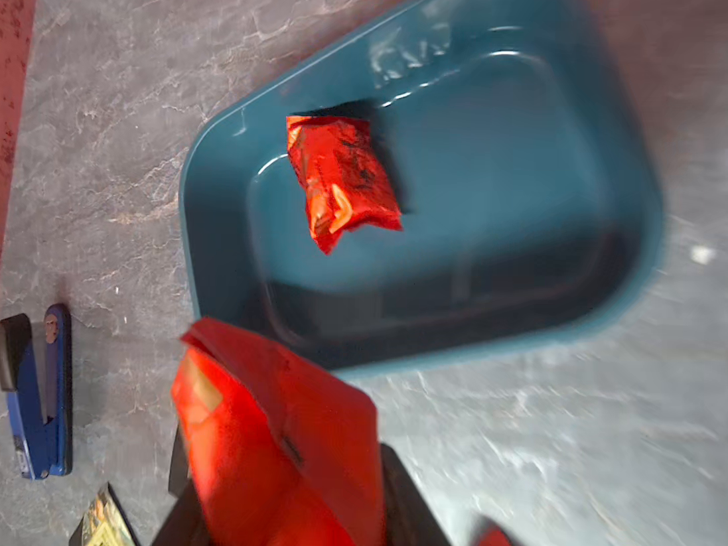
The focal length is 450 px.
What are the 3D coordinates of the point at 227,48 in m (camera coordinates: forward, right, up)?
(0.351, -0.117, 0.178)

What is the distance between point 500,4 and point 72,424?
0.495 meters

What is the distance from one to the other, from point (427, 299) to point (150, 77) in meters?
0.324

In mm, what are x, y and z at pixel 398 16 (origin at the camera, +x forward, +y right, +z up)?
(221, 17, 122)

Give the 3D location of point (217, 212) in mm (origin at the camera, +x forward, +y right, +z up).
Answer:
(305, -106, 40)

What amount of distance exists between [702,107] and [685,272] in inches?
2.87

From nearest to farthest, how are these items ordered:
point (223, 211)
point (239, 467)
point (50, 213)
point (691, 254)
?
point (239, 467) < point (691, 254) < point (223, 211) < point (50, 213)

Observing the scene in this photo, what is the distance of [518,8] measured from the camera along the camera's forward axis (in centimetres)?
22.3

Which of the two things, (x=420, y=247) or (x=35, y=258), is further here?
(x=35, y=258)

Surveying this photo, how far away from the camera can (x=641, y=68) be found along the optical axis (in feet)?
0.793

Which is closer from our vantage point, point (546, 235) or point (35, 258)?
point (546, 235)

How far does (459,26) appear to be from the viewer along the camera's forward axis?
0.240 metres

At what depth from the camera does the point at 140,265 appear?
15.42 inches

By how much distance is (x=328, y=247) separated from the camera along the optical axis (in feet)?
0.891

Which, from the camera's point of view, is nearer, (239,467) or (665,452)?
(239,467)

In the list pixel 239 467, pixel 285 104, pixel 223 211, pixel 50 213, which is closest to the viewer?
pixel 239 467

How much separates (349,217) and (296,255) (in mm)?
74

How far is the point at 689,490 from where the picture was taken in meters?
0.241

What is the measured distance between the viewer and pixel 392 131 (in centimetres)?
28.9

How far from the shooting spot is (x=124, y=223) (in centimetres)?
40.1

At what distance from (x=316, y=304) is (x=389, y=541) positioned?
9.27 inches

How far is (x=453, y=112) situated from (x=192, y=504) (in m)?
0.249

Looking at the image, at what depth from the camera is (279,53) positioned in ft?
1.082
